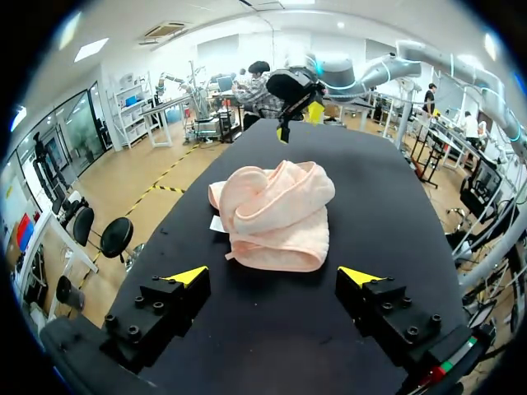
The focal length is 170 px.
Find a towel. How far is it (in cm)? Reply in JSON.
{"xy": [276, 214], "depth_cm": 23.6}
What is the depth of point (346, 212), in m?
0.344
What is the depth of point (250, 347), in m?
0.172
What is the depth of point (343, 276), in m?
0.094
